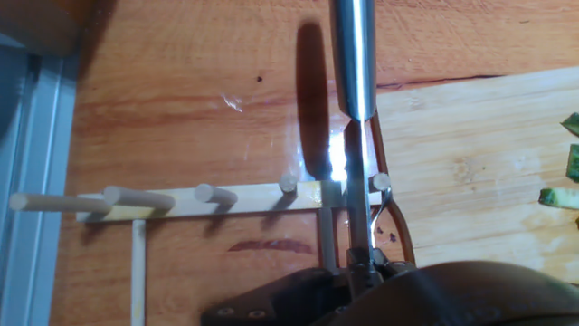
Input: How far from the camera would you say point (396, 189) is? Roughly is fine.
Output: 290 millimeters
Input: Give me the depth of point (73, 97). Roughly is fine.
Output: 314 millimeters
Input: If you stretched a string from point (36, 108) straight to point (289, 102), how long would it be? Roughly is fine.
Output: 193 millimeters
